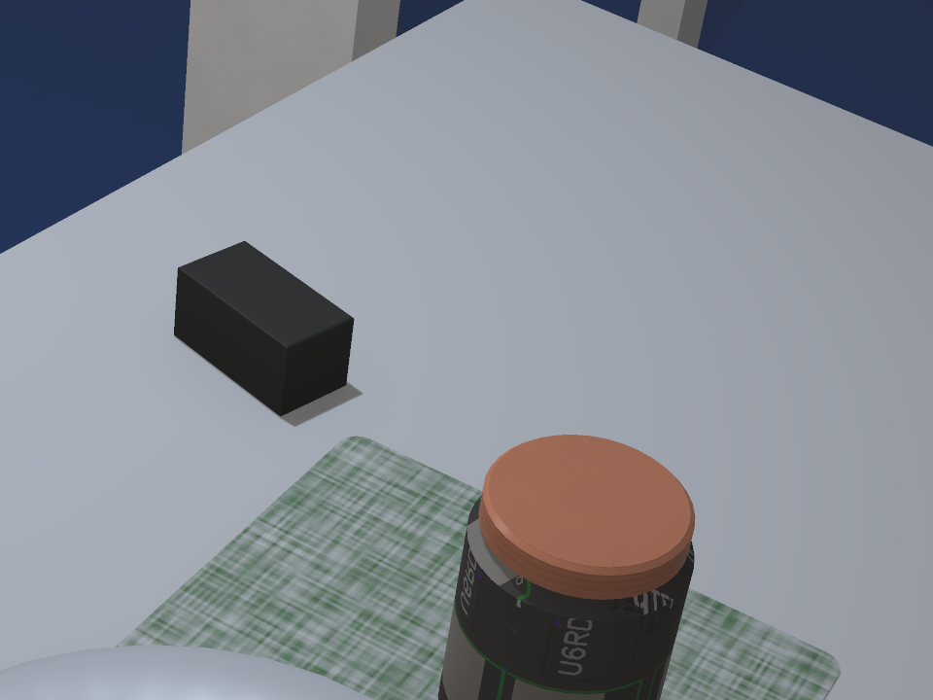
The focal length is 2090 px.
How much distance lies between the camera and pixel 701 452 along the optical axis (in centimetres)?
95.0

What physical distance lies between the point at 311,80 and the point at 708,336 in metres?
1.066

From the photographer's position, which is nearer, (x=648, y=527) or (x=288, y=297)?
(x=648, y=527)

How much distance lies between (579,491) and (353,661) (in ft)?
0.434

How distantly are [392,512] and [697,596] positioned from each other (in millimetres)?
133

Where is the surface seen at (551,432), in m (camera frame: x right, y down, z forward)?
(0.039, 0.037, 0.948)

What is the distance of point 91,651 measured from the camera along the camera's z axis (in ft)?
2.545

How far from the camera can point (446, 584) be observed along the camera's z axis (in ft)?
2.805

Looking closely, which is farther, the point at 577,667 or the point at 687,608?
the point at 687,608

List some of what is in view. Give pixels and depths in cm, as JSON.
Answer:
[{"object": "jar", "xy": [570, 576], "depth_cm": 70.8}]

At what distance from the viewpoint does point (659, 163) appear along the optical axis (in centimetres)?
115.8

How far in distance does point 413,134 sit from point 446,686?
0.445 metres

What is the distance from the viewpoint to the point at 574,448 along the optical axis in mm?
758

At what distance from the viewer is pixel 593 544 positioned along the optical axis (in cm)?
71.6

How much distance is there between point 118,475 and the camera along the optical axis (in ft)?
2.901

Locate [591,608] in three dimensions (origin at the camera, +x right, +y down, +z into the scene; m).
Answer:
(0.043, 0.088, 0.715)

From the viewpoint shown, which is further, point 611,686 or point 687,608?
point 687,608

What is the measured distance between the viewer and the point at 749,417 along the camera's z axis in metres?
0.977
